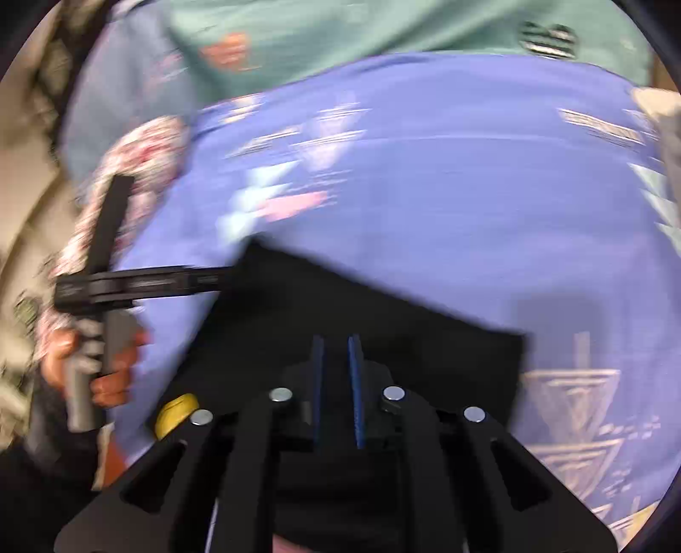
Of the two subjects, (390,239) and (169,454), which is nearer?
(169,454)

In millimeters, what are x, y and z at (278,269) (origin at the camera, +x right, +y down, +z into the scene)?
(-56, -8, 247)

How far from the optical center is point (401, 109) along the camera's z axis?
0.321 m

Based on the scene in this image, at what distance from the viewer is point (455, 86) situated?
0.295 m

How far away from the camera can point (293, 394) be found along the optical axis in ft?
0.269

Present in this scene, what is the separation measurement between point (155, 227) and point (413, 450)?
647mm

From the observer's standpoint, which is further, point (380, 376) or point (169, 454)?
point (380, 376)

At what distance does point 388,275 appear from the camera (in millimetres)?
214

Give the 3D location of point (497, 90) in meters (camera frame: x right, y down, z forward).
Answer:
(0.242, -0.281, 0.261)

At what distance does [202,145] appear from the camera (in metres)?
0.572

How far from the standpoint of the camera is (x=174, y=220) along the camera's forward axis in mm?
458

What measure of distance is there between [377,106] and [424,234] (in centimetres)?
26.2

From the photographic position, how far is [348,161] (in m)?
0.318

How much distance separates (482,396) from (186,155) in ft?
2.716

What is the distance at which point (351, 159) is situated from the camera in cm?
31.6

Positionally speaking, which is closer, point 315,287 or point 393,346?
point 393,346

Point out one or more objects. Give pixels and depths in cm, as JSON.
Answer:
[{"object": "yellow tag", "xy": [174, 412], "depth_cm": 17.1}, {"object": "pants", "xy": [340, 297], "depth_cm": 21.0}]

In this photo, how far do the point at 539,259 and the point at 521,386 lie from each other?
0.339ft
